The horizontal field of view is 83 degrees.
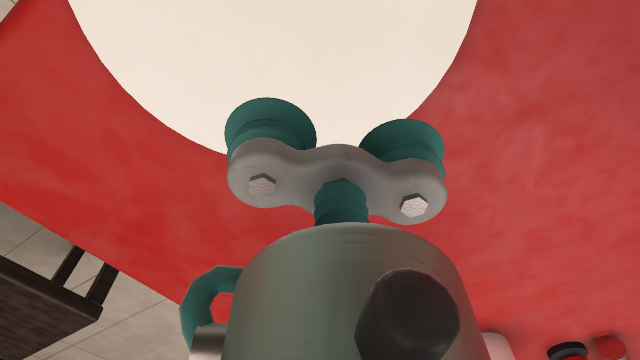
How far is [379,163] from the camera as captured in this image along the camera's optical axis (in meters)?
0.114

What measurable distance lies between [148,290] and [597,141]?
74.94 inches

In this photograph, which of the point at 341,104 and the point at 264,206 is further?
the point at 341,104

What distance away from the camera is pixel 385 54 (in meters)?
0.259

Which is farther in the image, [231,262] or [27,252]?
[27,252]

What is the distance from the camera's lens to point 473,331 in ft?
0.201

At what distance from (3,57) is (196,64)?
6.04 inches

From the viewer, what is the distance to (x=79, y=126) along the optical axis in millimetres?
316

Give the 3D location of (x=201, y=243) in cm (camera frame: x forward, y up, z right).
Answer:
(41.4, -7.2, -13.5)

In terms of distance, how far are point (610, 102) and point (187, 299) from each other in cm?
36.4

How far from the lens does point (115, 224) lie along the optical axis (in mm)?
394

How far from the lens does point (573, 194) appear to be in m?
0.368

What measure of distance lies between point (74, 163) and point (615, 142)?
1.636 ft

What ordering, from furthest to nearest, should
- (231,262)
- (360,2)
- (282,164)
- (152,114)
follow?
(231,262) > (152,114) > (360,2) > (282,164)

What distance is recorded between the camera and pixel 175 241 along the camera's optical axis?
412mm

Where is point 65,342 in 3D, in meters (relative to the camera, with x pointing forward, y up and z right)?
(2.104, -0.941, -1.474)

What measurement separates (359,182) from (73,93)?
0.292 metres

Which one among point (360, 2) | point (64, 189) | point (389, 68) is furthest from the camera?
point (64, 189)

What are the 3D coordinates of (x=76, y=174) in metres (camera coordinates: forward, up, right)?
(0.350, 0.005, -0.235)

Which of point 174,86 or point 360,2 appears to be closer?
point 360,2

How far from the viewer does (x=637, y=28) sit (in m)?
0.265

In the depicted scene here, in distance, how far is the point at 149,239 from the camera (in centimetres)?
40.9

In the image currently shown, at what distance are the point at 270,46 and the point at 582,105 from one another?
26.2 centimetres
